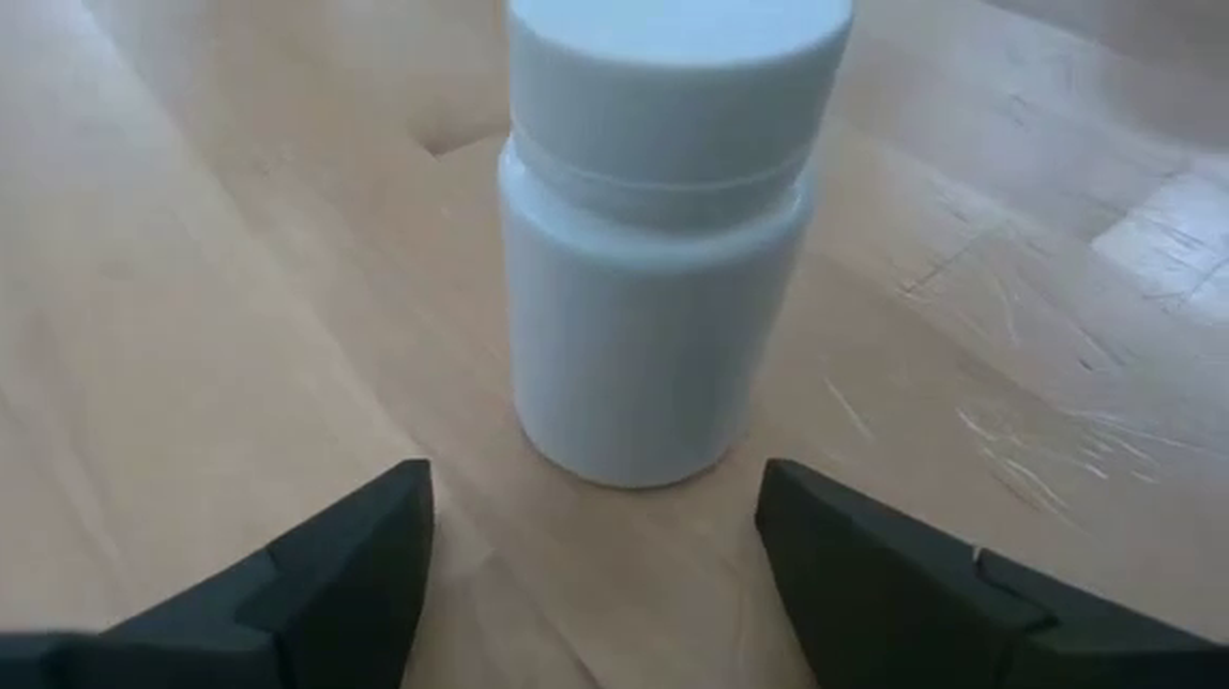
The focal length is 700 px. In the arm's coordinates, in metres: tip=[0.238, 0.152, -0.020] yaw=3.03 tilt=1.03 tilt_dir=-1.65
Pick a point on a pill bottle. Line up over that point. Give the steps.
Pill bottle: at (662, 238)
Where the gripper would land: (607, 543)
Error right in the image ≈ 0.006 m
Error up in the image ≈ 0.010 m
Image right, in the arm's axes = (cos(yaw), sin(yaw)) = (cos(3.03), sin(3.03)) = (-0.994, 0.111)
Image up, in the arm's axes = (-sin(yaw), cos(yaw)) = (-0.111, -0.994)
Move = error right × image right + error up × image up = 0.006 × (-0.994, 0.111) + 0.010 × (-0.111, -0.994) = (-0.007, -0.009) m
New position = tip + move = (0.238, 0.152) + (-0.007, -0.009) = (0.231, 0.143) m
Distance to move = √((-0.007)² + (-0.009)²) = 0.011 m
Lined up before moving (within 0.02 m)? 0.011 < 0.02, so yes
